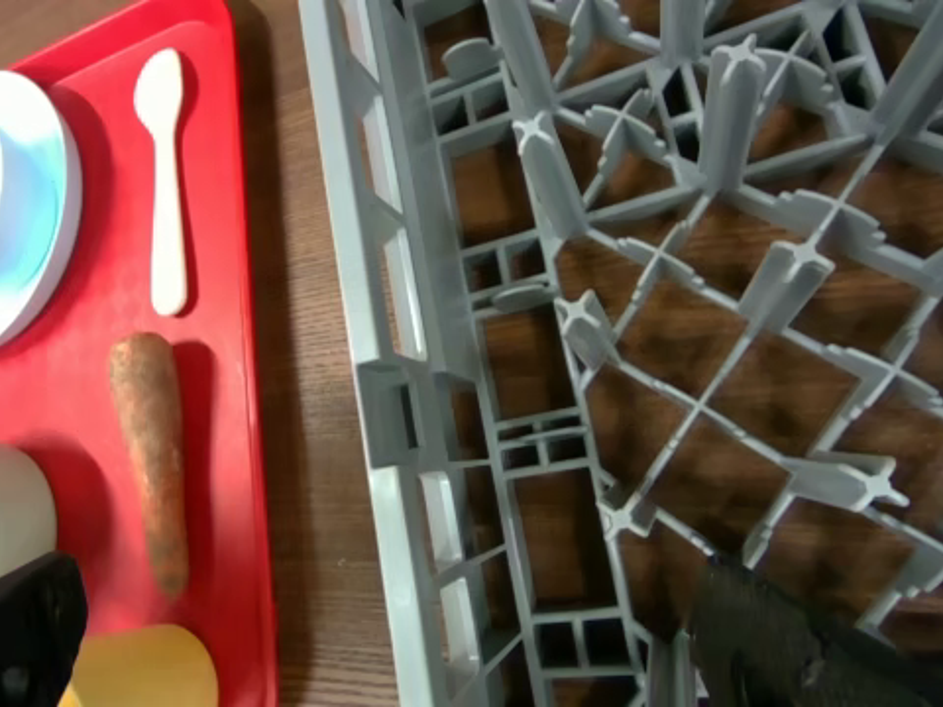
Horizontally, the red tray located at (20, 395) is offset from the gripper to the left.
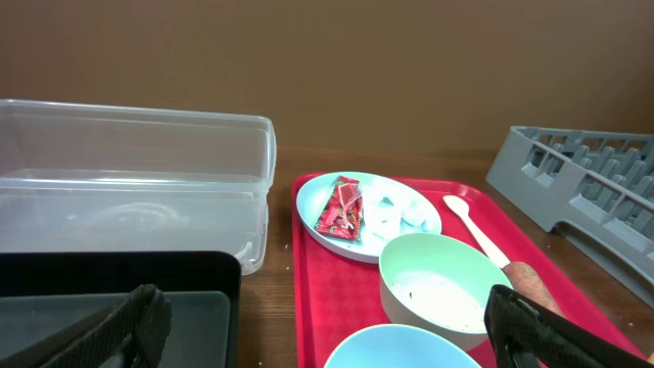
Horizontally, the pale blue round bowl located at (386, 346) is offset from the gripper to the right.
